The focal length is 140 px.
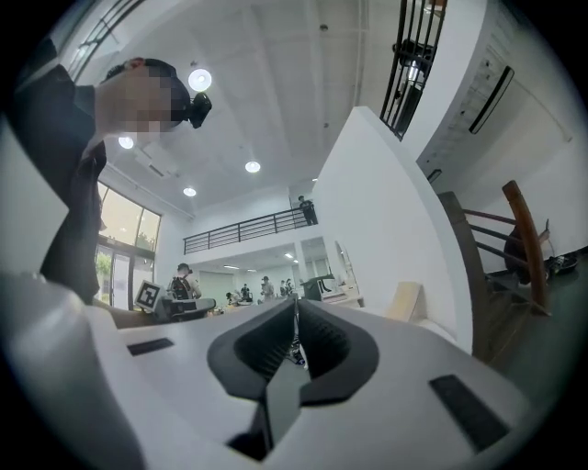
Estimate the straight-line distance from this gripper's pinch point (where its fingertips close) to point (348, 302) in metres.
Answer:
1.72

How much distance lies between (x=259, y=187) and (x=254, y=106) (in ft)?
11.14

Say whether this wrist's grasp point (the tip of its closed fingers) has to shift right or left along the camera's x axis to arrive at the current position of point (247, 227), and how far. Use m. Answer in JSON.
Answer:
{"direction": "left", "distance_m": 1.842}

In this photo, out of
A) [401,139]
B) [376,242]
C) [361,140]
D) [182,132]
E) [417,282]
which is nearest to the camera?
[417,282]

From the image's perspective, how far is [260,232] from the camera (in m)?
5.15

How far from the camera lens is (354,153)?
3.123 feet

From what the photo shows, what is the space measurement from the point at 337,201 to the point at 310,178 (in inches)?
161.31

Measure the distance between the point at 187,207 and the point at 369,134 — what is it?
8.28 meters

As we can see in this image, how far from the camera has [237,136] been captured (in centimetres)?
413.0

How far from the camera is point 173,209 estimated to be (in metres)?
5.42

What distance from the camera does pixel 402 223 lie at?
0.61 m

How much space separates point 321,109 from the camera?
3803mm

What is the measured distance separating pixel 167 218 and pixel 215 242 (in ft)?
8.94

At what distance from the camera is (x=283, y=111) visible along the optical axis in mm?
3724

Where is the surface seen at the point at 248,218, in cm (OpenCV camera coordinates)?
(-189.5, -48.5, 558.0)

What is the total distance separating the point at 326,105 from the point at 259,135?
2.56 metres

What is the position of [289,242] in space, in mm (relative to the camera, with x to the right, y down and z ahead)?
(-146, 454, 4739)

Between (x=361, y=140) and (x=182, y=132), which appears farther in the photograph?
(x=182, y=132)

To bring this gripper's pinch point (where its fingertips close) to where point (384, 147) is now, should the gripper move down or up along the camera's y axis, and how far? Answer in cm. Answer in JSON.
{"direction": "up", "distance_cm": 48.9}

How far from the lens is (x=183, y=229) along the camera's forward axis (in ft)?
19.26

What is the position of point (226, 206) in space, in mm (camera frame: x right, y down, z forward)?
(-3154, -1102, 6035)

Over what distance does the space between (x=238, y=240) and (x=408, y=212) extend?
543.4 centimetres

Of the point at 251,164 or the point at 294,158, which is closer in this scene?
the point at 251,164

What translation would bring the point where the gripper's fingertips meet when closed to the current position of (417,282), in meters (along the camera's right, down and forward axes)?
(0.622, 0.210, 0.422)

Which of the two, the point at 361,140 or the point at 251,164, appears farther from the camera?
the point at 251,164

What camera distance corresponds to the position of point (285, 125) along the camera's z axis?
418.7 centimetres

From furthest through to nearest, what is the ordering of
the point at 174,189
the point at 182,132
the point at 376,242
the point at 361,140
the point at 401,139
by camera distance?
the point at 174,189, the point at 182,132, the point at 401,139, the point at 376,242, the point at 361,140
